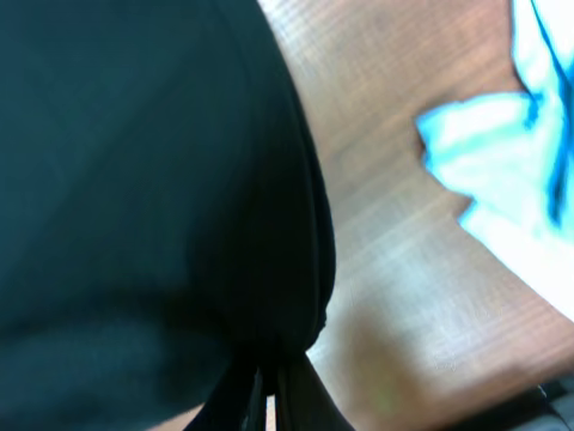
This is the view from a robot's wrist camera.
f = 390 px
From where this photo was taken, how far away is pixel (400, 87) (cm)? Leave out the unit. 20.1
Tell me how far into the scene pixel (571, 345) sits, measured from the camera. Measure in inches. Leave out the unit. 9.9
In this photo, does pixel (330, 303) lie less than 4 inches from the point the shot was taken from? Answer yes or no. No.
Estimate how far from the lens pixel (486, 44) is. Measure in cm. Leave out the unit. 19.5
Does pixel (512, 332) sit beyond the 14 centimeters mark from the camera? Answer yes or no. Yes.
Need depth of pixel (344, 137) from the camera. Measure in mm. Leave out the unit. 208
